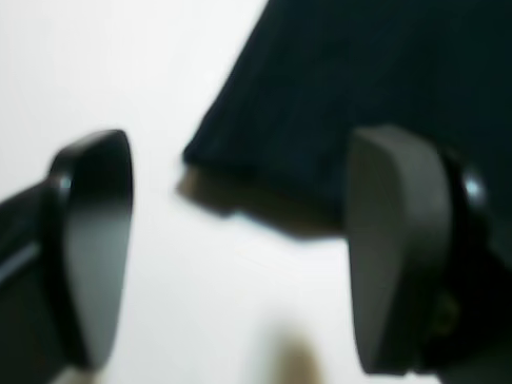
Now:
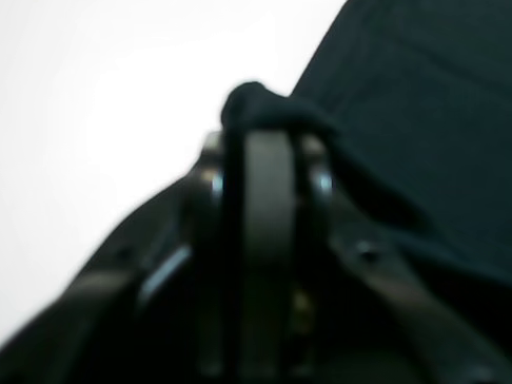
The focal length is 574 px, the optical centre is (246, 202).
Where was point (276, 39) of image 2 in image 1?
out of view
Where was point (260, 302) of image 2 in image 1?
moved
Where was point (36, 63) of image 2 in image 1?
out of view
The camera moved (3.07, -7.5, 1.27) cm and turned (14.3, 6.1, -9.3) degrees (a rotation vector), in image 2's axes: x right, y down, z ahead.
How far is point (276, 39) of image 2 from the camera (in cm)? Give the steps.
Same point in image 1: out of view, so can't triangulate
Estimated depth ≈ 29.8 cm
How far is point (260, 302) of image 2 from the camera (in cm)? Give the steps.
Same point in image 1: it moved, so can't triangulate
Estimated depth ≈ 10.2 cm
